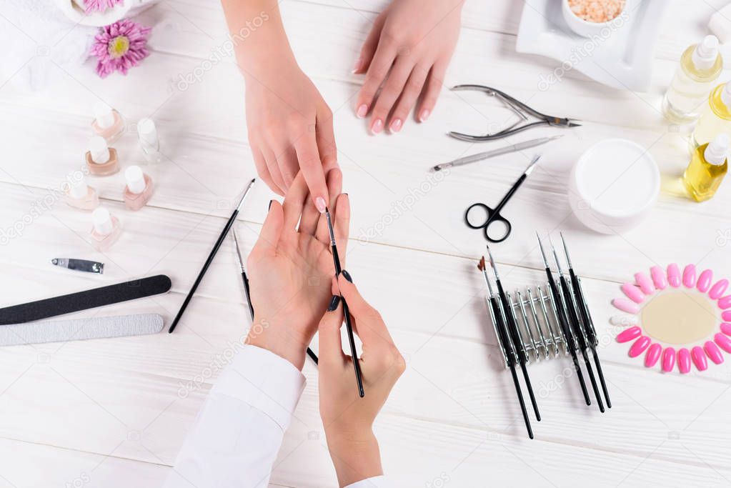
- the white sleeve cuff seen at [262, 383] depth: 808 millimetres.
- spatial distance the bottle with pump dispenser seen at [693, 82] to the white sleeve cuff seen at [262, 383]: 477 millimetres.
- the nail art brush seen at [345, 306] distance from lens: 815 millimetres.
- the set of nail art brushes seen at [544, 328] z-depth: 861 millimetres.
- distance camera to the bottle with pump dispenser seen at [693, 82]: 891 millimetres.
- the nail art brush seen at [345, 306] → the spot at pixel [543, 53] length: 321 millimetres.
- the spot at pixel [543, 53] distance from lens: 927 millimetres.
- depth reading for the spot at pixel [23, 350]: 861 millimetres.
